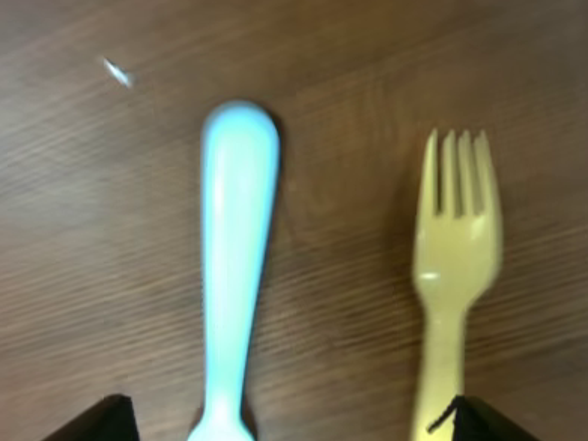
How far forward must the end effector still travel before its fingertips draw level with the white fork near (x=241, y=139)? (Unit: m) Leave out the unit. 0.087
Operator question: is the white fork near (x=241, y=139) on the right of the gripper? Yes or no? no
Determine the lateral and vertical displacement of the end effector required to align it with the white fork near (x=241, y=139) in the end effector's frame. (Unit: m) left: 0.018; up: 0.034
